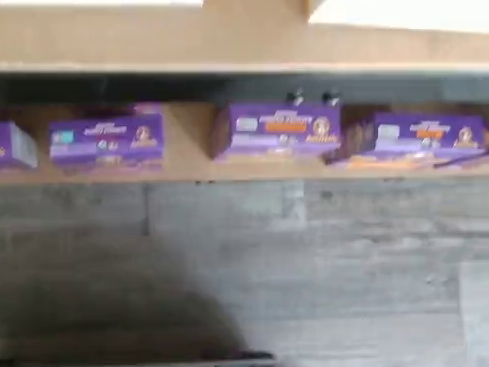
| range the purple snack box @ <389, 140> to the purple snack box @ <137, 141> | 31.6 centimetres |
